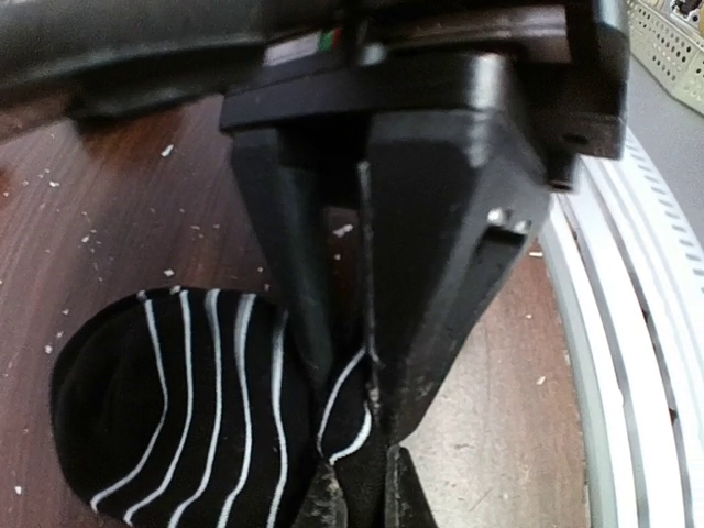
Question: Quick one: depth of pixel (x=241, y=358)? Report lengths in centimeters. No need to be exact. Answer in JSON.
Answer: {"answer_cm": 10}

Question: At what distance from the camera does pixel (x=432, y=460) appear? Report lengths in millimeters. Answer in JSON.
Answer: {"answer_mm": 103}

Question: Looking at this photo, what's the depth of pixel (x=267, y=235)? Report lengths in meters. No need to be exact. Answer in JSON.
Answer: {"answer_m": 0.08}

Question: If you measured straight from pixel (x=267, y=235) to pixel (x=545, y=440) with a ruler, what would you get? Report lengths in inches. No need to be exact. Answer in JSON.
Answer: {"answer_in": 4}

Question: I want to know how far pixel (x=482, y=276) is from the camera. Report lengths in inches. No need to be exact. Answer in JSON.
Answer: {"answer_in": 4}

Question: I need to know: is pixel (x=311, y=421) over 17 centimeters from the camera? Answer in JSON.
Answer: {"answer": false}

